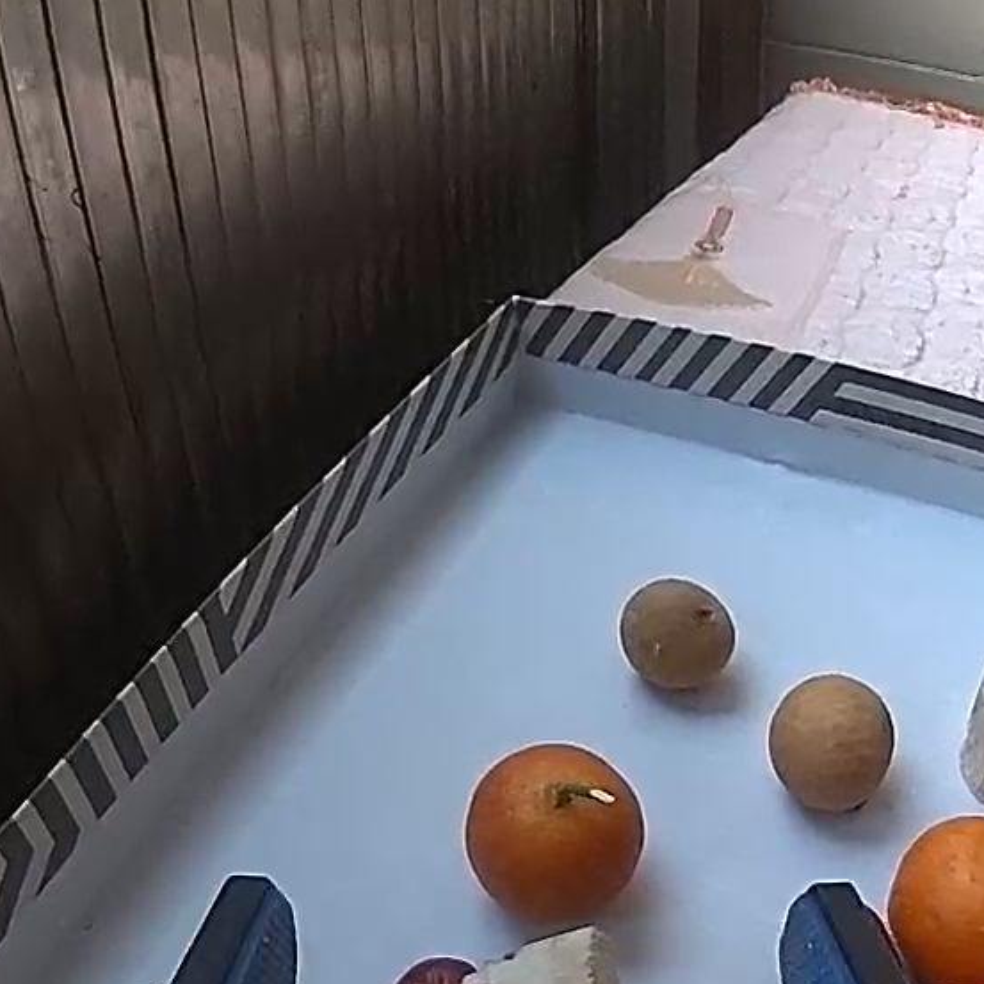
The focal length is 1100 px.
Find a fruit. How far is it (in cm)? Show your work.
Pixel: (554, 830)
Edge pixels: (487, 768), (618, 899)
Apparent span = sqrt((618 - 487)^2 + (899 - 768)^2) = 185 px
Real span ≈ 3.3 cm
Distance = focal length * real span / apparent span = 1100 * 3.3 / 185 = 19.6 cm
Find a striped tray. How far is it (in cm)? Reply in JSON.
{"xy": [230, 643], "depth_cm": 22.9}
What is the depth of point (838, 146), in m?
0.537
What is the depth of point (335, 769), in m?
0.235
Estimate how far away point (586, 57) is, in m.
0.622
